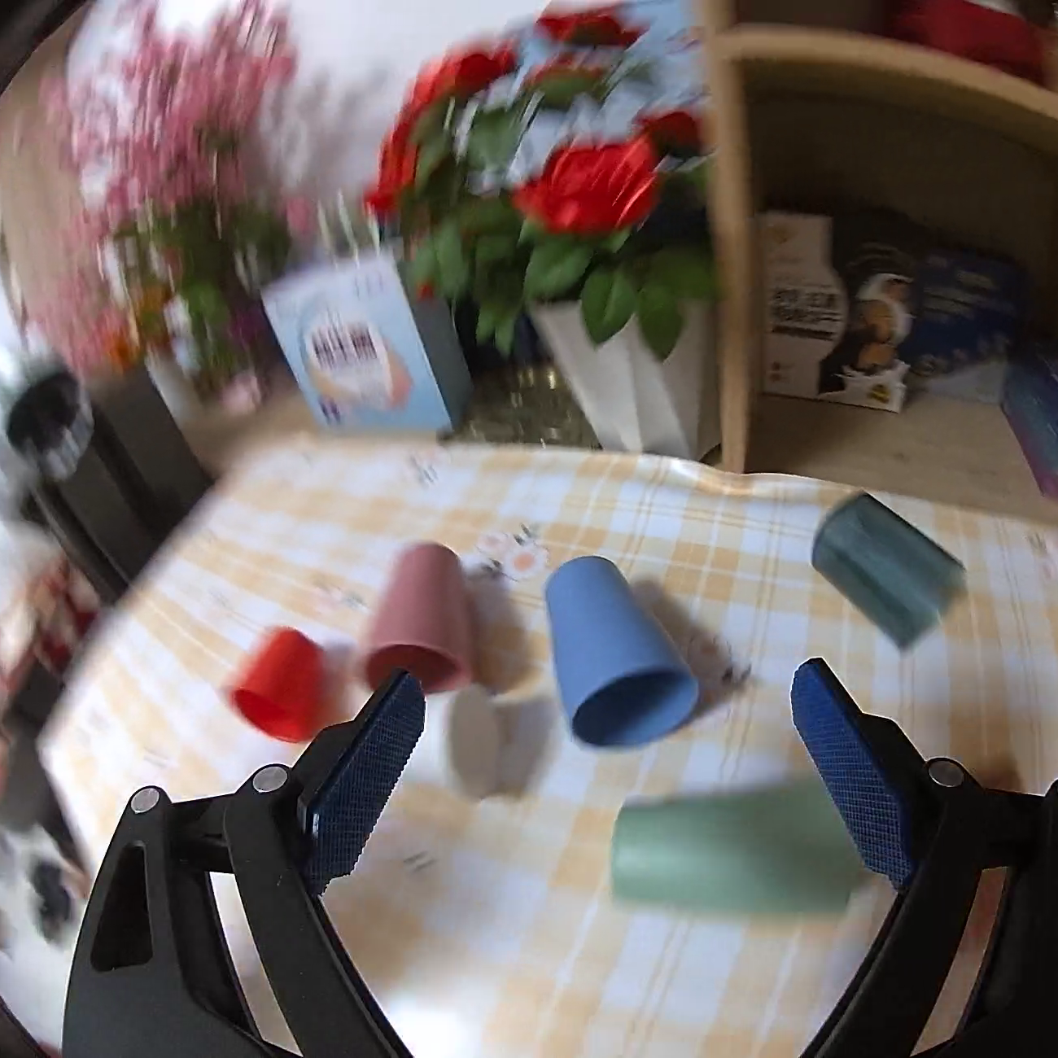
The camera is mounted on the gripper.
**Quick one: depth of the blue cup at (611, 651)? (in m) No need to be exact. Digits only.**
0.25

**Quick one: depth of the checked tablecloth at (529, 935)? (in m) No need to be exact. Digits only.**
0.20

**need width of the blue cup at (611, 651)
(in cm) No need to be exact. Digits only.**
6

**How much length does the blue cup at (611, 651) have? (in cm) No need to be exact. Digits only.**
12

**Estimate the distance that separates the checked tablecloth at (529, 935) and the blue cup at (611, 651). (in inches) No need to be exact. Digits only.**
7

